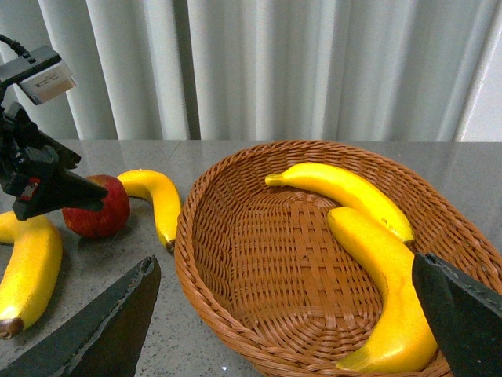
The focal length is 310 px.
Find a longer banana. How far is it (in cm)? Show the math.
Location: (333, 182)
Endpoints: (287, 169), (407, 219)
Apparent size = sqrt((407 - 287)^2 + (219 - 169)^2) = 130 px
Real size ≈ 15.7 cm
Depth = focal length * real size / apparent size = 310 * 15.7 / 130 = 37.4 cm
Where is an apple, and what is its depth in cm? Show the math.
Location: (89, 224)
Endpoints: (80, 235), (120, 181)
Apparent size = sqrt((120 - 80)^2 + (235 - 181)^2) = 67 px
Real size ≈ 7.3 cm
Depth = focal length * real size / apparent size = 310 * 7.3 / 67 = 33.8 cm
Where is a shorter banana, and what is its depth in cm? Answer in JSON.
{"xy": [152, 186], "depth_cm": 40.1}
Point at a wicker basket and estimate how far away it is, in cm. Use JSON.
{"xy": [265, 275], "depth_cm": 29.5}
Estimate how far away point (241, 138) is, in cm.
67.1
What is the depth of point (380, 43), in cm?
57.3
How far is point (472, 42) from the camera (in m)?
0.550
